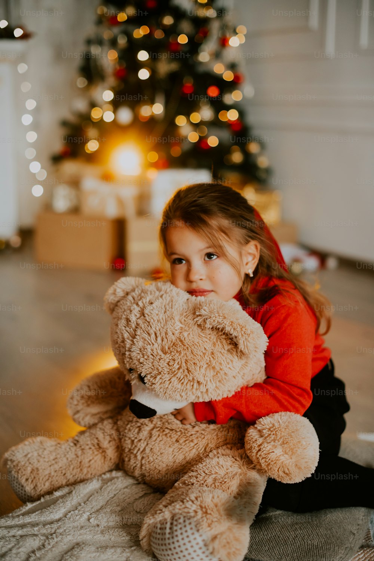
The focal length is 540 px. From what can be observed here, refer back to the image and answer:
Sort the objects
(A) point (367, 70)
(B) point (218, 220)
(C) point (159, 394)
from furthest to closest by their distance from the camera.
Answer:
(A) point (367, 70)
(B) point (218, 220)
(C) point (159, 394)

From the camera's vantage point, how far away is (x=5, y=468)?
110 centimetres

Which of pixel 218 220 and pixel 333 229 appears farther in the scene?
pixel 333 229

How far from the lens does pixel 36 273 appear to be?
2.78 m

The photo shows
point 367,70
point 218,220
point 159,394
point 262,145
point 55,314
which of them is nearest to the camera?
point 159,394

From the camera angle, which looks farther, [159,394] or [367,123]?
[367,123]

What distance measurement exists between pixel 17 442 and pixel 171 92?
2346 mm

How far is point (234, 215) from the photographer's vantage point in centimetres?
104

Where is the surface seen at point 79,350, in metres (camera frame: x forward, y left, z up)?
(1.87, 0.37, -0.24)

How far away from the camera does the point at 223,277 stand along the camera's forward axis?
1.01 metres

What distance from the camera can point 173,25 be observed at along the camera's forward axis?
297cm

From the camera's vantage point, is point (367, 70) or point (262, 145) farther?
point (262, 145)

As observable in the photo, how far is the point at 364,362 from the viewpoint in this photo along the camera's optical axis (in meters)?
1.78

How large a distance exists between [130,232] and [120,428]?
5.95 feet

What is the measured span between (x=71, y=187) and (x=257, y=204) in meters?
1.72

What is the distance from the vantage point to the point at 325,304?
1.19 metres

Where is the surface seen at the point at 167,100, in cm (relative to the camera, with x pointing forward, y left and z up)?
(313, 11, 104)

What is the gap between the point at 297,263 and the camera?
2.75 metres

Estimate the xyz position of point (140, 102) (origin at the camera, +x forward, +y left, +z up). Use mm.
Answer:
(3121, 267, 1026)

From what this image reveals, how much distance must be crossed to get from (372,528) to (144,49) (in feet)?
8.90

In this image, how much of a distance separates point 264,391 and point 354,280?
1957 mm

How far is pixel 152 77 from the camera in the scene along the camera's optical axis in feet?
10.0

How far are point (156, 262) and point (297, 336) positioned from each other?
1925 millimetres
